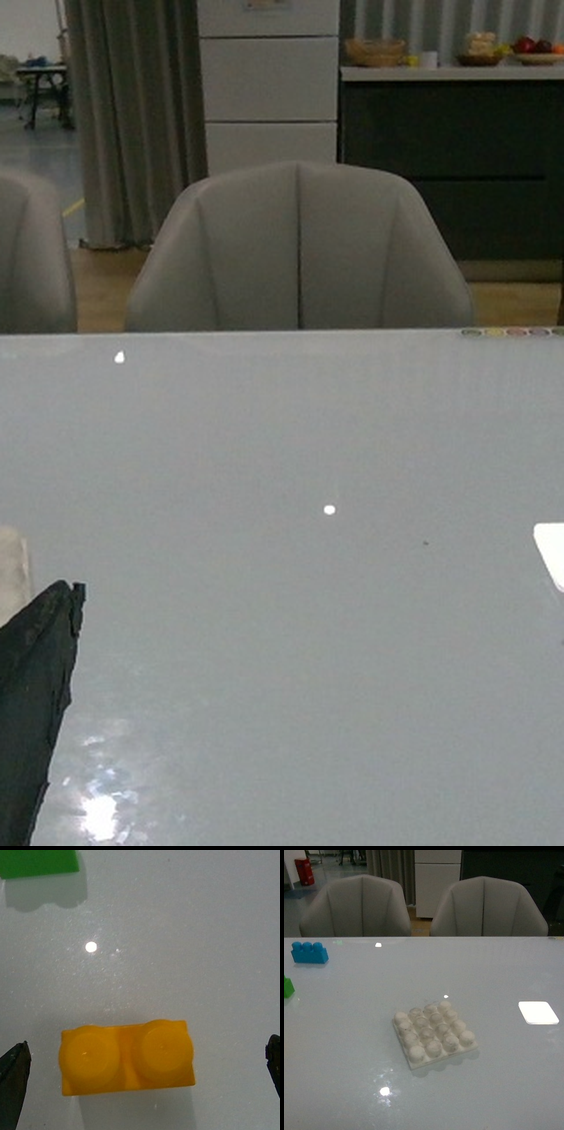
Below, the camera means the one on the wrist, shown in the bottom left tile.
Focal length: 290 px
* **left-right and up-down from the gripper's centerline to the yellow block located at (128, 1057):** 0.2 cm to the left, then 3.2 cm down.
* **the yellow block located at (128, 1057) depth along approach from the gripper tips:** 2.2 cm.
